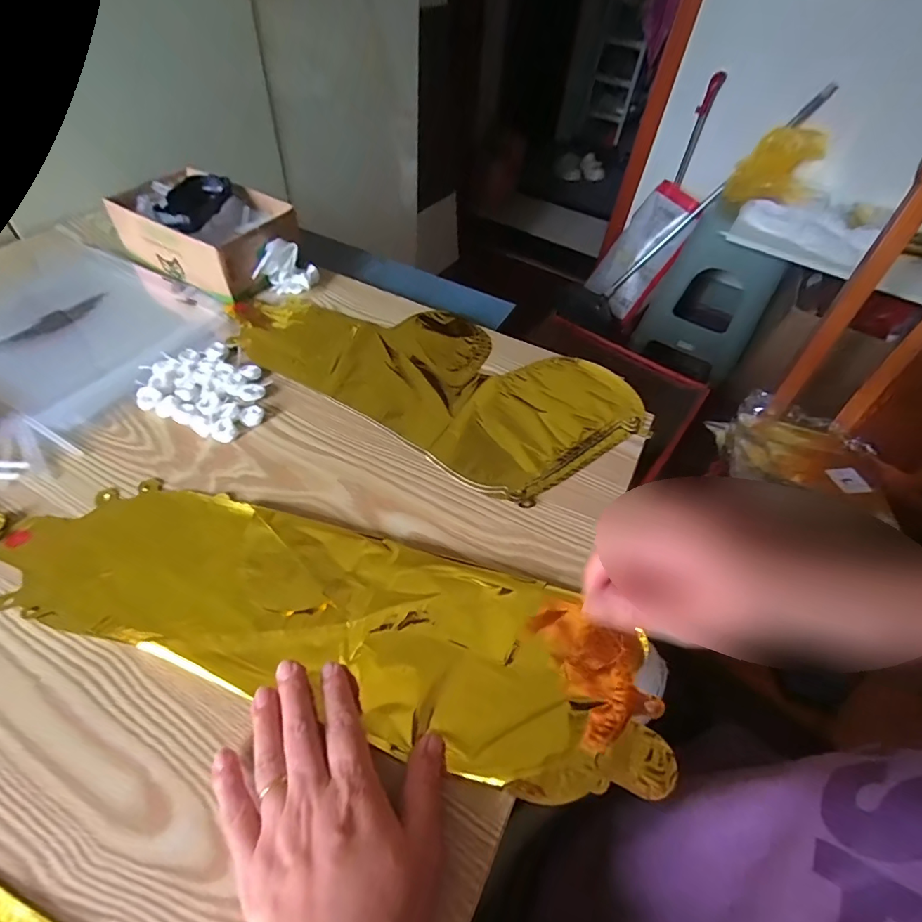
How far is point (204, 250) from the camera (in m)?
0.529
